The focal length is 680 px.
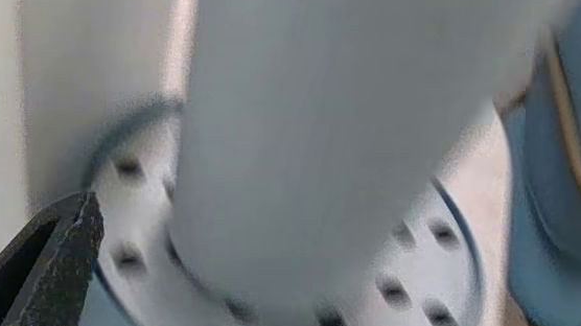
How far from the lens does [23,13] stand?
0.145 metres

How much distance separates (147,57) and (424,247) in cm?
10.3

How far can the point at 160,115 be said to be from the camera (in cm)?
22.6

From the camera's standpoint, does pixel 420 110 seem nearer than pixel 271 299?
Yes

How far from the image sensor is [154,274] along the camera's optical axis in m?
0.183

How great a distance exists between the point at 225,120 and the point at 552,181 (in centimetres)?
75.1

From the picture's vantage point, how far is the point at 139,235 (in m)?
0.189

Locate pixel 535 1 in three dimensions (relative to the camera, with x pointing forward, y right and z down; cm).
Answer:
(12.0, 4.2, -2.7)

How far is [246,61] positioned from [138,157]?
0.081m

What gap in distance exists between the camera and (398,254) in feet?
0.693

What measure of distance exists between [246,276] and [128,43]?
72 mm

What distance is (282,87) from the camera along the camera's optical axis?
13.7cm

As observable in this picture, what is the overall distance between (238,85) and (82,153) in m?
0.071

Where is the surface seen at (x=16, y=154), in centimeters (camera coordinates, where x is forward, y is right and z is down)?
(16.6, -6.6, -0.2)

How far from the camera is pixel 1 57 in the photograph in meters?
0.147

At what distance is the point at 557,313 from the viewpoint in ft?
2.757

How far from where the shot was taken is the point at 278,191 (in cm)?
15.2

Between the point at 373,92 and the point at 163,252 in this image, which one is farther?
the point at 163,252

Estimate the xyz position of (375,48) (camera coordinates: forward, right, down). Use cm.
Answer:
(12.5, 1.5, -2.0)

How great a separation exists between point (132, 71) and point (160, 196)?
0.037 metres

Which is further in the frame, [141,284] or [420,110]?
[141,284]
